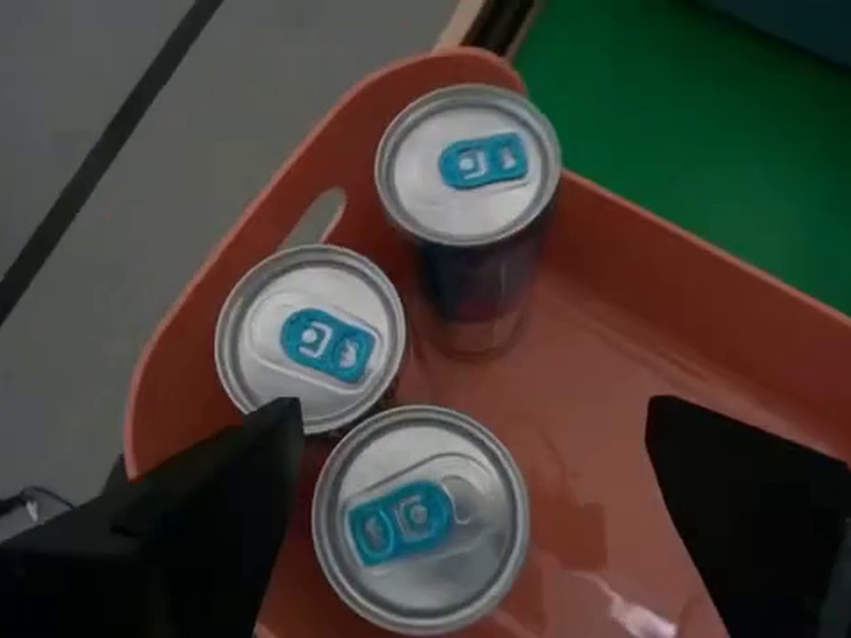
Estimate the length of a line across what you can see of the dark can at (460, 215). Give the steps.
Physical size ≈ 4.9 cm
Edges: (379, 195), (543, 236)
Size in the image = √((543 - 379)² + (236 - 195)²) = 169 px
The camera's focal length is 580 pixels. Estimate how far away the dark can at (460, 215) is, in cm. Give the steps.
Distance = focal length · physical size / size in the image = 580 · 4.9 / 169 = 16.8 cm
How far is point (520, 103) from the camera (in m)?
0.16
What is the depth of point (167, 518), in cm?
6.3
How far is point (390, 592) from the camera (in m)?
0.13
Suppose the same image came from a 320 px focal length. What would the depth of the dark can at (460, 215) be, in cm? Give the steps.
Distance = focal length · physical size / size in the image = 320 · 4.9 / 169 = 9.3 cm
